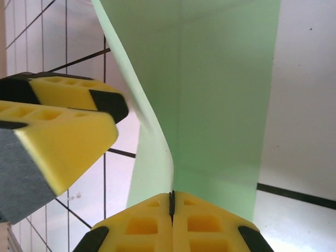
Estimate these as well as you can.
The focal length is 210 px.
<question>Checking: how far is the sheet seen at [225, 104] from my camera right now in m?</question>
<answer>0.122 meters from the camera.</answer>
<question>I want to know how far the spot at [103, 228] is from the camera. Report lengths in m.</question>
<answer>0.063 meters.</answer>
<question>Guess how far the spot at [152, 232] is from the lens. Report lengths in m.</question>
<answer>0.071 meters from the camera.</answer>
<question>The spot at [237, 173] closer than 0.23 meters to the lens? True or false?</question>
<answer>True.</answer>
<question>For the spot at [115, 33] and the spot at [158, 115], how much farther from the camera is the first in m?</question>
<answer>The spot at [115, 33] is farther by 0.037 meters.</answer>
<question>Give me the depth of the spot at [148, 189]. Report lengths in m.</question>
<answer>Close to 0.173 meters.</answer>
